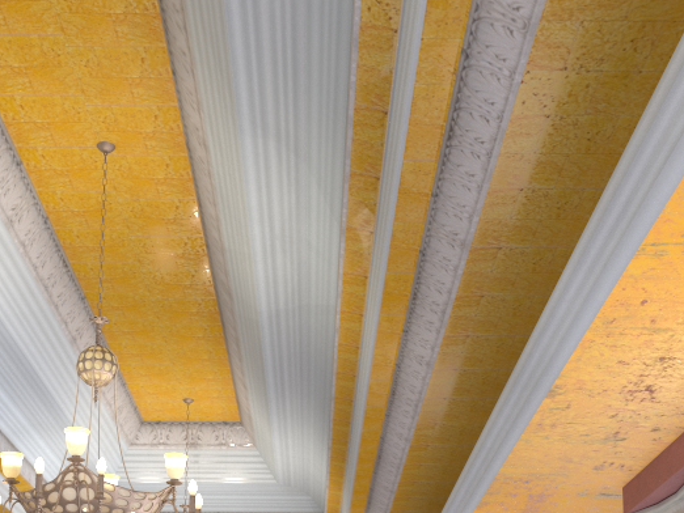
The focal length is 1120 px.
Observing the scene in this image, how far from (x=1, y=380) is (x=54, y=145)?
7.41 ft

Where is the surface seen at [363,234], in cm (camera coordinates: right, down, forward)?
(9, -8, 514)

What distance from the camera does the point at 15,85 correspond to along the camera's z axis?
5.68 meters

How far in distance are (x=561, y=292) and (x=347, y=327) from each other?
7.66 ft

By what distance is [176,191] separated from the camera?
655cm

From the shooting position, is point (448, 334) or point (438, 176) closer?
point (438, 176)

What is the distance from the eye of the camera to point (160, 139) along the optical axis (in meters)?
6.09

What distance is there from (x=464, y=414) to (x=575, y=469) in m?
1.10

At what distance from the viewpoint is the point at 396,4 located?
380 centimetres

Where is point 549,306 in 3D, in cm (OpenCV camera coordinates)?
(71, 17, 402)

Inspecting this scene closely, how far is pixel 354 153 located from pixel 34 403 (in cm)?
453

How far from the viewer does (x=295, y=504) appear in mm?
10606

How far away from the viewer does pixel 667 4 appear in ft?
11.0

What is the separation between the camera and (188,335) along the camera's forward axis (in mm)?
8399

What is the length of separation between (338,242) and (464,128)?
5.69 feet

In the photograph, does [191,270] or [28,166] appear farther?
[191,270]

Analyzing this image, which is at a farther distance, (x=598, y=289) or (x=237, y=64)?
(x=237, y=64)

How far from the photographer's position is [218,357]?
880 cm

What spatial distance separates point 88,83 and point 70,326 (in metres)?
2.55

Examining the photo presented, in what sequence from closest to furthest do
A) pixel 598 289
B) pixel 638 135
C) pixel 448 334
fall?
1. pixel 638 135
2. pixel 598 289
3. pixel 448 334

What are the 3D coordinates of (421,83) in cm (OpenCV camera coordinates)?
(24, -51, 382)

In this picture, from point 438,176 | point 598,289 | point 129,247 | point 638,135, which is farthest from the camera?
point 129,247

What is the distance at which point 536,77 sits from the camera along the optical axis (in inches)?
143
